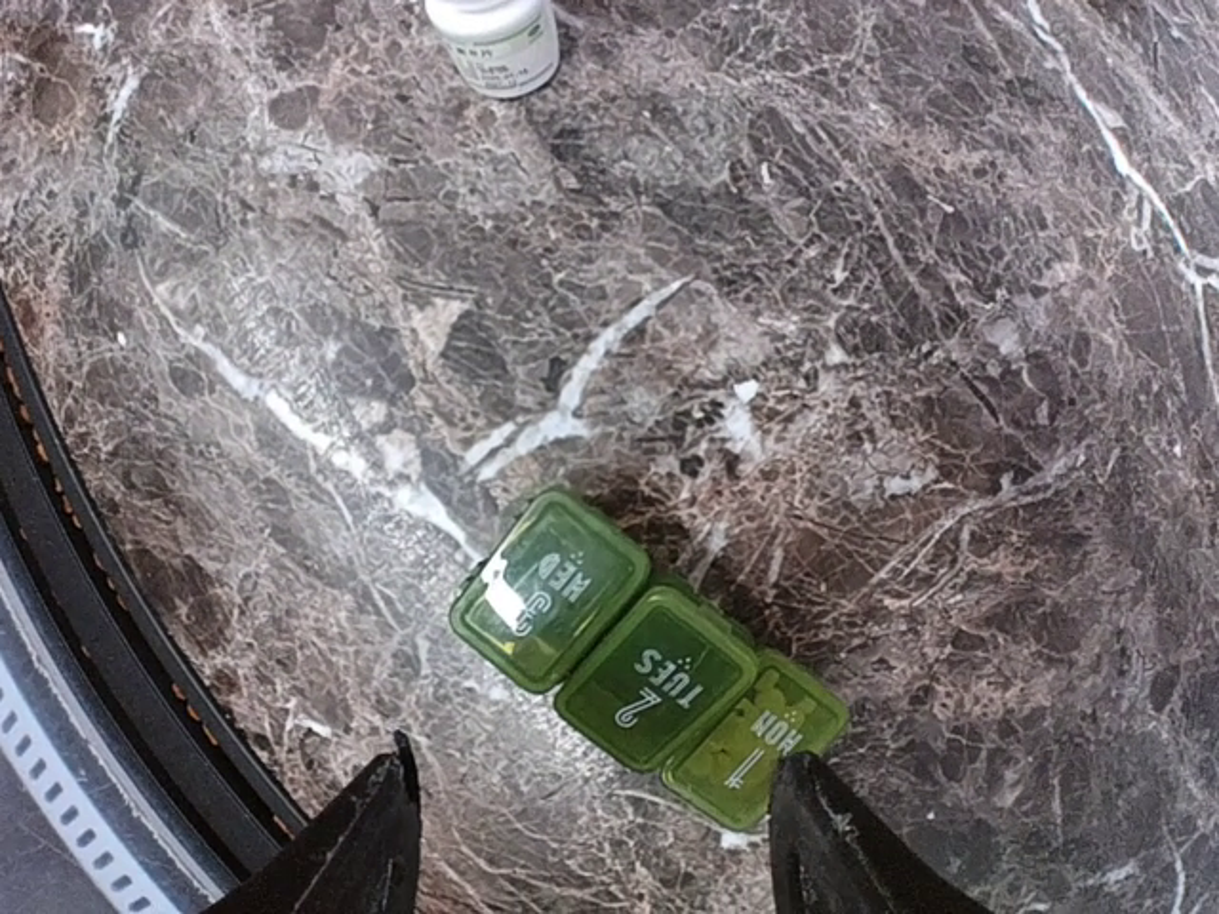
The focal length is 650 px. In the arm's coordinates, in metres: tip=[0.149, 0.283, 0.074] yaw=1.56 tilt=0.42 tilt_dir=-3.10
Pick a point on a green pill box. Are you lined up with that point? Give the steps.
Green pill box: pixel (564, 572)
Going straight down, the gripper lands at: (599, 701)
Error right in the image: about -0.007 m
Error up in the image: about 0.028 m
Image right, in the arm's axes = (cos(yaw), sin(yaw)) = (cos(1.56), sin(1.56)) = (0.011, 1.000)
Image up, in the arm's axes = (-sin(yaw), cos(yaw)) = (-1.000, 0.011)
Move = error right * image right + error up * image up = -0.007 * (0.011, 1.000) + 0.028 * (-1.000, 0.011) = (-0.028, -0.007) m
Target = tip + move = (0.149, 0.283) + (-0.028, -0.007) = (0.121, 0.276) m
Distance to move = sqrt((-0.028)^2 + (-0.007)^2) = 0.029 m
Lined up (within 0.02 m)? 0.029 >= 0.02, so no
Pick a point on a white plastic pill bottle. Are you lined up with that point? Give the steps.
White plastic pill bottle: pixel (501, 42)
Going straight down, the gripper lands at: (599, 701)
Error right in the image: about -0.022 m
Error up in the image: about 0.148 m
Image right, in the arm's axes = (cos(yaw), sin(yaw)) = (cos(1.56), sin(1.56)) = (0.011, 1.000)
Image up, in the arm's axes = (-sin(yaw), cos(yaw)) = (-1.000, 0.011)
Move = error right * image right + error up * image up = -0.022 * (0.011, 1.000) + 0.148 * (-1.000, 0.011) = (-0.148, -0.020) m
Target = tip + move = (0.149, 0.283) + (-0.148, -0.020) = (0.001, 0.263) m
Distance to move = sqrt((-0.148)^2 + (-0.020)^2) = 0.149 m
Lined up (within 0.02 m)? 0.149 >= 0.02, so no
